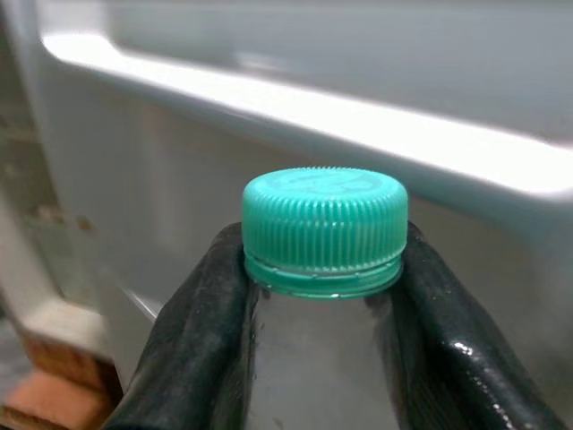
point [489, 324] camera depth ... 0.061 m.
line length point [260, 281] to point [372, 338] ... 0.026 m.
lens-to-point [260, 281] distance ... 0.068 m.
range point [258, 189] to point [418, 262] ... 0.035 m.
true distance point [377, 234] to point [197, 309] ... 0.034 m.
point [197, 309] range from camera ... 0.062 m.
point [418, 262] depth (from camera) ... 0.071 m.
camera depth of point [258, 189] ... 0.072 m.
